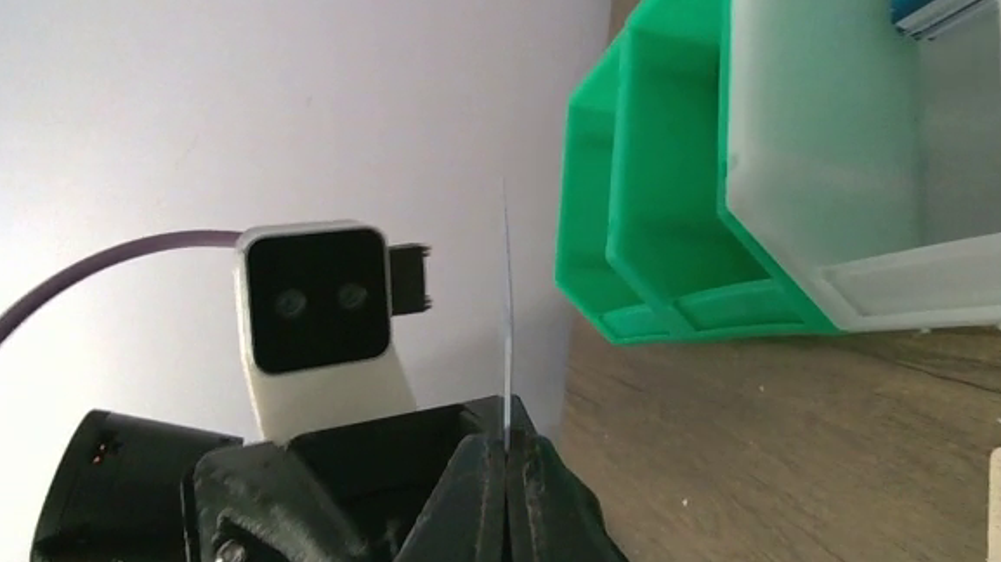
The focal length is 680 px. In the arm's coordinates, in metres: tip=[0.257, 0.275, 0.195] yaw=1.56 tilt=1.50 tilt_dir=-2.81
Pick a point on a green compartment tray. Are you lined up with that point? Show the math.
Green compartment tray: at (660, 266)
Spot straight below the gripper: right of the picture
Offset right in the picture ≈ -0.153 m
Offset up in the picture ≈ 0.199 m
Picture right, in the arm's axes = (cos(yaw), sin(yaw)) = (cos(1.56), sin(1.56)) = (0.011, 1.000)
Picture up, in the arm's axes = (-sin(yaw), cos(yaw)) = (-1.000, 0.011)
Move = offset right × picture right + offset up × picture up = -0.153 × (0.011, 1.000) + 0.199 × (-1.000, 0.011) = (-0.201, -0.151) m
Goal = tip + move = (0.257, 0.275) + (-0.201, -0.151) = (0.056, 0.124) m
Length of the move = √((-0.201)² + (-0.151)²) = 0.251 m
Lined up (within 0.02 m)? 0.251 ≥ 0.02, so no
